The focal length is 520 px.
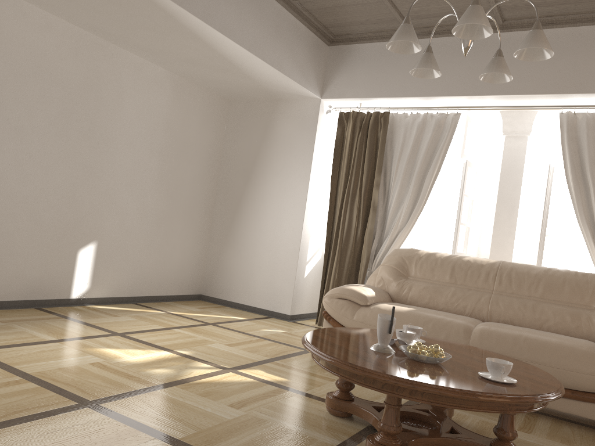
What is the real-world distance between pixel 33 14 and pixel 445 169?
4.10 m

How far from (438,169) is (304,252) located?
158cm

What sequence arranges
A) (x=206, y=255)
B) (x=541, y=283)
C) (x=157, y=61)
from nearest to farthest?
(x=541, y=283)
(x=157, y=61)
(x=206, y=255)

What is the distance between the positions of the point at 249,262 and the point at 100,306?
1.60 metres

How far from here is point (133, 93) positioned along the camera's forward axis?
15.6ft

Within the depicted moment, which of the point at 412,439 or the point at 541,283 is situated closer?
the point at 412,439

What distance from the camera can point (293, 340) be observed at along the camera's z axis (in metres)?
4.30

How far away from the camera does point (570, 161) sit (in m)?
4.23

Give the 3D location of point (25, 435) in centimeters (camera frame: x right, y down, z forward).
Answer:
(-99, 77, 187)

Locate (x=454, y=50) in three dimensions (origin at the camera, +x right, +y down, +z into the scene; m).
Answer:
(1.42, -1.56, 4.65)

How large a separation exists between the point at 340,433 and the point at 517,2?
3.49 m

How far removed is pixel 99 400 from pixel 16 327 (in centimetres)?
147

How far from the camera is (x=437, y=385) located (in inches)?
73.3

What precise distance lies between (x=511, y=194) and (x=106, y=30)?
3.82 m

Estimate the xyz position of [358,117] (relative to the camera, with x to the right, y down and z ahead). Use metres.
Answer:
(0.62, -1.06, 5.18)

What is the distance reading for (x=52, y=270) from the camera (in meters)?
4.24

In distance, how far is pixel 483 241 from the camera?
533 centimetres

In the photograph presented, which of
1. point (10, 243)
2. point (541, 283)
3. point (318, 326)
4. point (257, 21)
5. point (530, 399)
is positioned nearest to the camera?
point (530, 399)

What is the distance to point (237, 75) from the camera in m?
4.90

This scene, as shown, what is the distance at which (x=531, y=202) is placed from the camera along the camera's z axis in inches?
198

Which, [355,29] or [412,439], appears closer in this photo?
[412,439]

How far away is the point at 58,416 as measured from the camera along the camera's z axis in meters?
2.07
